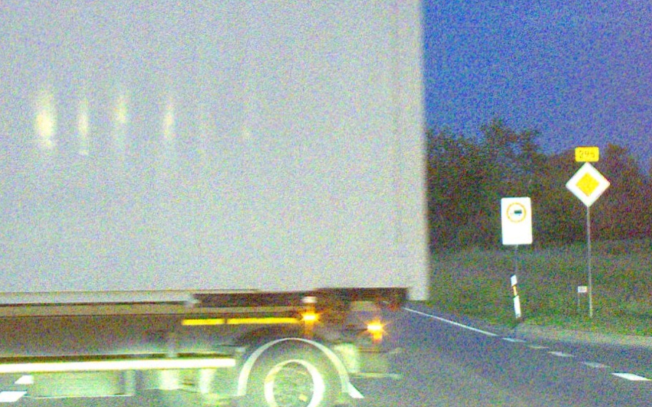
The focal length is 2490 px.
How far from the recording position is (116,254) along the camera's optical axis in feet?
64.8

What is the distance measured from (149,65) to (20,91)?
3.57 ft

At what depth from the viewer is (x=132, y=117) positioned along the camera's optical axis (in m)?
19.9

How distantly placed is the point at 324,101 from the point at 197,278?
182 centimetres

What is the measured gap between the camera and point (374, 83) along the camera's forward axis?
20.7 m

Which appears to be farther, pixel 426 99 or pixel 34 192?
pixel 426 99

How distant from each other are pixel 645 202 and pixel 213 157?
2676 centimetres

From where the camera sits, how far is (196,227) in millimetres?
20059

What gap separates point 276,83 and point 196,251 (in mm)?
1533

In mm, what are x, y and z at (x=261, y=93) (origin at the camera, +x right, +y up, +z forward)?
(-522, 888, 20291)

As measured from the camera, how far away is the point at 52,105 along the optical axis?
64.3 ft

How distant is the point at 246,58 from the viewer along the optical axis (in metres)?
20.2

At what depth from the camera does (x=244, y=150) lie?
20.2 metres

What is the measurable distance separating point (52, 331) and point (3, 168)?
1.52 meters

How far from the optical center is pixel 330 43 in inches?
808

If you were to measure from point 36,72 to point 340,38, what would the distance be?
2.62 metres

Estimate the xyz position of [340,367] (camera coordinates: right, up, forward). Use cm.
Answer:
(13, -136, 2082)

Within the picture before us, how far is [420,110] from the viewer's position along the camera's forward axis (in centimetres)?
2082

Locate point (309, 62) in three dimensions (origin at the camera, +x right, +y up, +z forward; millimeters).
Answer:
(-136, 1151, 20444)
